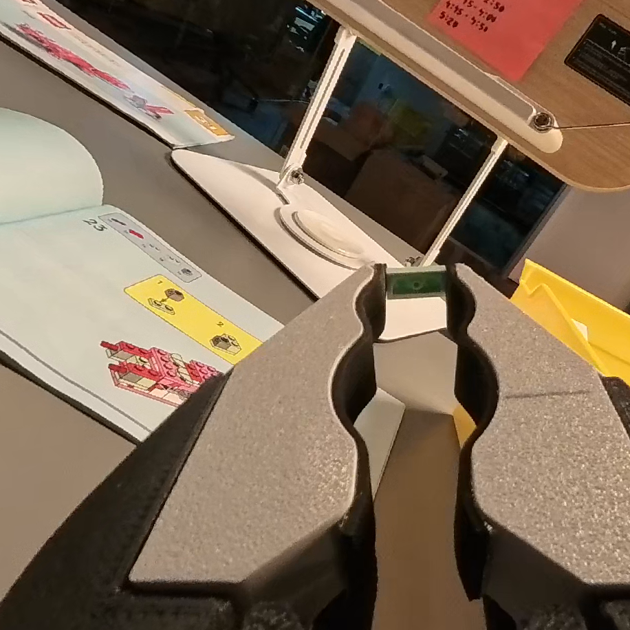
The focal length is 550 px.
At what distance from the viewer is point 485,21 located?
358mm

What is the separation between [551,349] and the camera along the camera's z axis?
95 millimetres

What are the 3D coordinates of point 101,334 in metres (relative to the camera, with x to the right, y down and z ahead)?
(-0.078, 0.008, 0.237)

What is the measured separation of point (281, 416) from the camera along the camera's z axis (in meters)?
0.090

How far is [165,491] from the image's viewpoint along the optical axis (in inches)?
3.15

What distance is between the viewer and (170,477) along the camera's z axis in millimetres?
82

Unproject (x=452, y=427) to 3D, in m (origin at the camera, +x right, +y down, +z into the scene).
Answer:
(0.084, 0.066, 0.311)

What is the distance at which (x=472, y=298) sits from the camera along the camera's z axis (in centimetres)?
11.3

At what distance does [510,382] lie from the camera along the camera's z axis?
0.293 ft

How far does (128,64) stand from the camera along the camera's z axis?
22.45 inches

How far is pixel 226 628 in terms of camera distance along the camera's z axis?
6.4 centimetres
